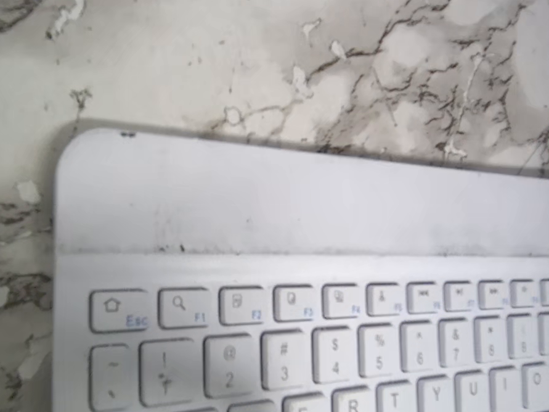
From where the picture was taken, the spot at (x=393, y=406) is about 115 millimetres away.
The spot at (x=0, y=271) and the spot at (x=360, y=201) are 91 millimetres apart.
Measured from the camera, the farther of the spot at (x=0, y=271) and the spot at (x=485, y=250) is the spot at (x=485, y=250).
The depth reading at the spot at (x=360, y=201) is 120 millimetres.
